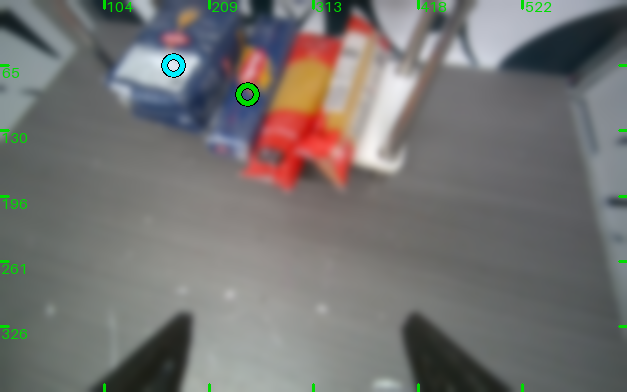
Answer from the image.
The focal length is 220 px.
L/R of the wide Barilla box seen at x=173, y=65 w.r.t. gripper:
Left
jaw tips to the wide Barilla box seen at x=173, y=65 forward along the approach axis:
12.1 in
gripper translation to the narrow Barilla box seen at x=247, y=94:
2.8 in to the left, 2.7 in up, 11.4 in forward
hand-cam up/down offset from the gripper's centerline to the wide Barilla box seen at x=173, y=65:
4.2 in up
